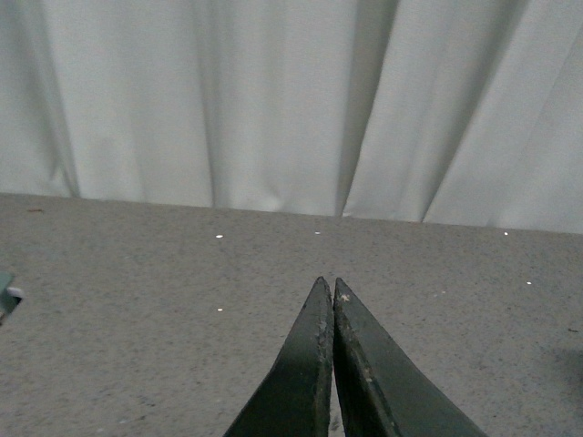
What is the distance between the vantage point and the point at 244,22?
1.363ft

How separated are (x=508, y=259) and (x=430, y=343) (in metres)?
0.215

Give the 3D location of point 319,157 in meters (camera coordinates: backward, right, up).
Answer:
(-0.505, 0.039, 0.092)

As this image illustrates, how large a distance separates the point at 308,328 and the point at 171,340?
1.097 feet

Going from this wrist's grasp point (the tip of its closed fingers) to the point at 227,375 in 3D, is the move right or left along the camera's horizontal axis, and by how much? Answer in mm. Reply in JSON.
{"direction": "left", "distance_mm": 71}

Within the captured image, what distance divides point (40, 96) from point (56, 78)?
1.72 inches

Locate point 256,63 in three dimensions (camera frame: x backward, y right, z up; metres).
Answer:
(-0.440, -0.042, 0.195)

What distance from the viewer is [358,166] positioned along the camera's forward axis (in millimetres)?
511

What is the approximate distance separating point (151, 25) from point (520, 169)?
52.0cm

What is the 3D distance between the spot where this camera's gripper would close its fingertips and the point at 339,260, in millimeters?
388

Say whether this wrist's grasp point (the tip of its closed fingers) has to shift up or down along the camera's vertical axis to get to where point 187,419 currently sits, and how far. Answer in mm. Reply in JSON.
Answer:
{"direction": "down", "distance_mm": 149}

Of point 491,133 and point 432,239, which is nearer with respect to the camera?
point 491,133

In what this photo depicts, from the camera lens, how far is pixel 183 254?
1.554ft

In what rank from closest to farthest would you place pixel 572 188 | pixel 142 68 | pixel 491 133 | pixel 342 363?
pixel 342 363, pixel 142 68, pixel 491 133, pixel 572 188

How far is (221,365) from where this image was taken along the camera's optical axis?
0.351 meters

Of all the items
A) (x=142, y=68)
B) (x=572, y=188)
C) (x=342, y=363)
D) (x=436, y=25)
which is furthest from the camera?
(x=572, y=188)

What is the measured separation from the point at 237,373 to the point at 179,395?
5.4 cm

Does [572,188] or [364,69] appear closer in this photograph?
[364,69]

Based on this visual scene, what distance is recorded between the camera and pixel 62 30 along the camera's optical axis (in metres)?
0.415

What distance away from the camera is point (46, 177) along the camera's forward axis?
53.6cm

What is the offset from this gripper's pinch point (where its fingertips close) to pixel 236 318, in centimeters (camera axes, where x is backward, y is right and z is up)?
(-29.7, -7.0, -8.5)

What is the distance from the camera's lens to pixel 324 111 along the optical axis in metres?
0.462

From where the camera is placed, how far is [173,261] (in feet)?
1.515

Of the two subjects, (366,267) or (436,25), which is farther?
(366,267)

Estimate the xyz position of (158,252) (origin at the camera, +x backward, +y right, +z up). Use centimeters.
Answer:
(-47.4, -17.4, -3.8)

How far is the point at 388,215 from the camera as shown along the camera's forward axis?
1.866 feet

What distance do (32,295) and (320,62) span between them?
0.424m
